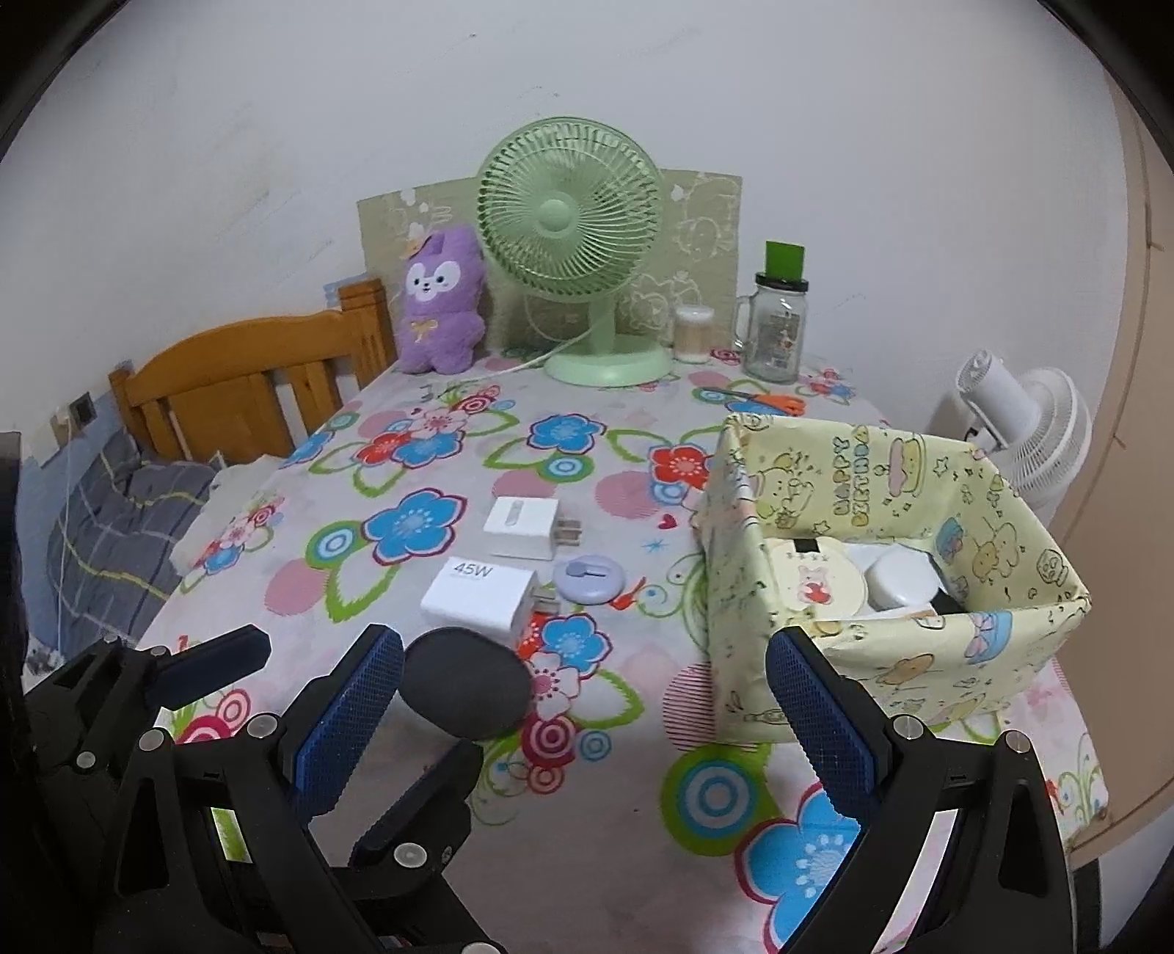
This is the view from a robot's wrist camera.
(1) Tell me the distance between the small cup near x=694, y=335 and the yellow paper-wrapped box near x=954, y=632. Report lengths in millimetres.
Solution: 547 mm.
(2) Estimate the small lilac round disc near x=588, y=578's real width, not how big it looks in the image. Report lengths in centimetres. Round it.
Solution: 4 cm.
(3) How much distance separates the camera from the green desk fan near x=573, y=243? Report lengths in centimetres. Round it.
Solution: 41 cm.
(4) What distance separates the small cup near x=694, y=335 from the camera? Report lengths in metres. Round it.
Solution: 0.59 m.
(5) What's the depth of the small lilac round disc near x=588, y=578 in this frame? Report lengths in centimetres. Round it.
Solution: 27 cm.
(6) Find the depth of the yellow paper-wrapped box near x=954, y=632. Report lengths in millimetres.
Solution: 119 mm.
